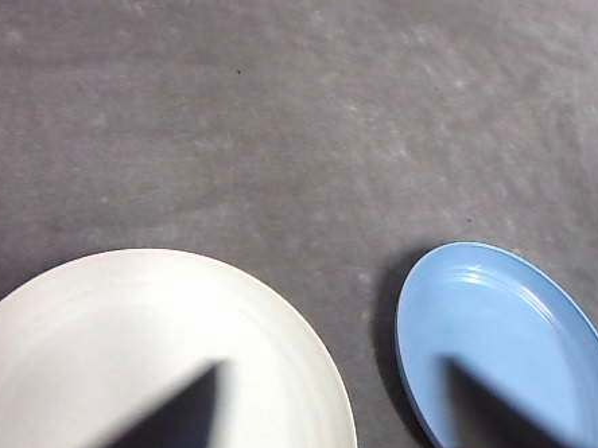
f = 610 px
**Give me the direct distance from the surface at (270, 392) to the blue plate at (513, 353).**
205 millimeters

**dist the surface at (123, 304) to the surface at (92, 136)?**
123 millimeters

**Which would the camera see as farther away: the surface at (186, 244) or the surface at (597, 49)?**
the surface at (597, 49)

**In this image, is the surface at (270, 392) over 200 millimeters away from the camera?**
yes

**In terms of distance to the camera, which is greater: the surface at (92, 136) or the surface at (30, 341)?**
the surface at (92, 136)

**I want to know how far the blue plate at (513, 353) is from the camera.**
453 millimeters

**Depth reading at the surface at (123, 304)?**
342 millimeters

**Kindly provide the distance between the surface at (597, 49) and the surface at (468, 398).**
919 millimeters

